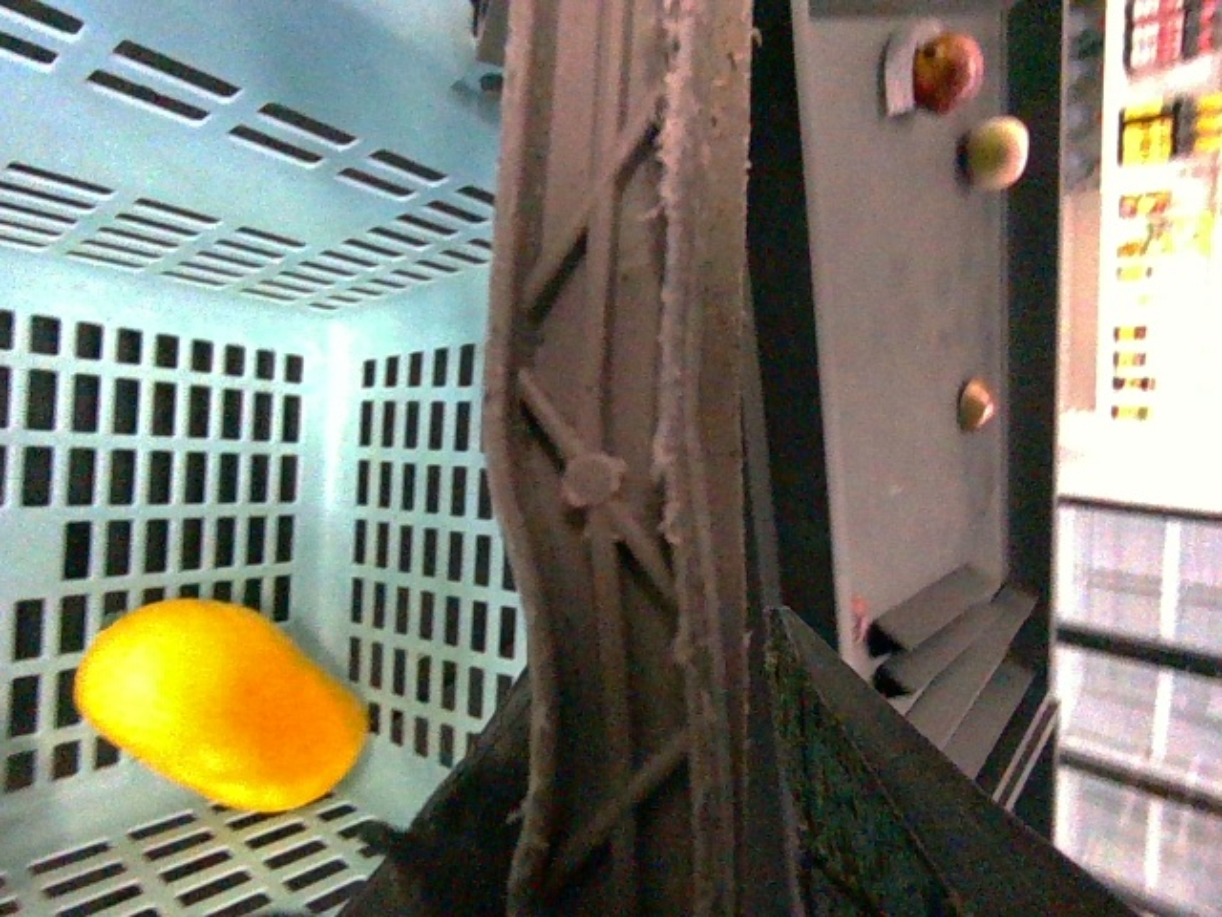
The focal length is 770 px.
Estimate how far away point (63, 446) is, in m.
0.285
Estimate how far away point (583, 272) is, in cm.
7.9
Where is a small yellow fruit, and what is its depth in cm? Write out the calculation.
Pixel: (197, 686)
Endpoints: (110, 627), (337, 782)
Span in pixels = sqrt((337 - 110)^2 + (782 - 627)^2) = 275 px
True span: about 10.8 cm
Distance = focal length * true span / span in pixels = 770 * 10.8 / 275 = 30.2 cm
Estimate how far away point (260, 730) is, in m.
0.300
